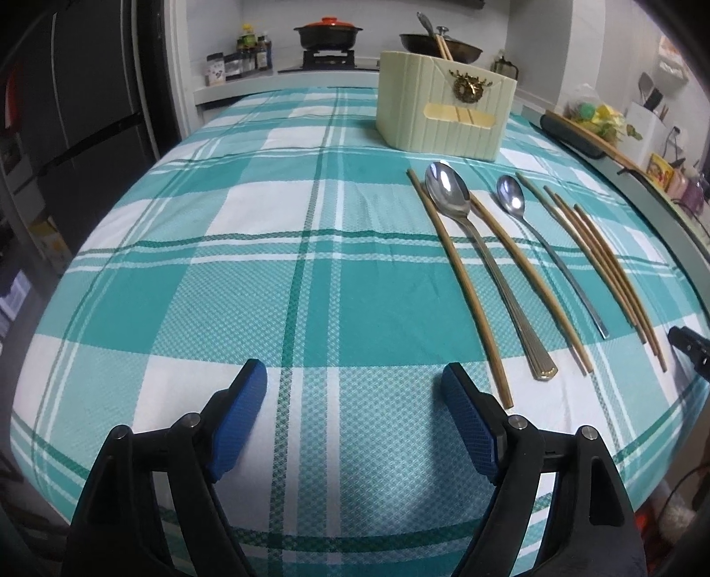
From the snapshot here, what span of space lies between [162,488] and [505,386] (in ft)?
0.537

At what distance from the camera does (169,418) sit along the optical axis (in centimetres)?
9.6

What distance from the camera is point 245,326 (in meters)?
0.132

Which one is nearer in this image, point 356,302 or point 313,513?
point 313,513

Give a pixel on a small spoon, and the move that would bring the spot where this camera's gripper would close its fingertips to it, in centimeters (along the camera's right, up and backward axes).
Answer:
(546,249), offset (16.2, 7.2, -5.5)

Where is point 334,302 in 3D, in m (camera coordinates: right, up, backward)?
(-0.010, -0.004, -0.145)

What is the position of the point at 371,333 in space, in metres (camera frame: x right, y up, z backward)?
(0.009, -0.019, -0.133)

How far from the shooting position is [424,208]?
209 millimetres

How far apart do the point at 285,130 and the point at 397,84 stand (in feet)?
0.583

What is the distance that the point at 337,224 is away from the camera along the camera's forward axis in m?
0.188

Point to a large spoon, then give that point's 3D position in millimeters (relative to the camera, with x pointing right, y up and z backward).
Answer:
(493,268), at (93, 17, -164)

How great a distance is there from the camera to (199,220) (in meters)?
0.192

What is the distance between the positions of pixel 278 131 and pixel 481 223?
30.9 cm

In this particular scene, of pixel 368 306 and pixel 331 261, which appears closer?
pixel 368 306

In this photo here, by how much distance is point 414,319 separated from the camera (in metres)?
0.139

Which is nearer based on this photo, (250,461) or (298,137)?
(250,461)

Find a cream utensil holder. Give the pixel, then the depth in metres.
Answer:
(443,111), 0.248 metres

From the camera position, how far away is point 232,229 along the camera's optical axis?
184mm

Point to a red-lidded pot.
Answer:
(329,30)

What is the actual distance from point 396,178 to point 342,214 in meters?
0.082

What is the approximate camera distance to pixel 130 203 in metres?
0.221
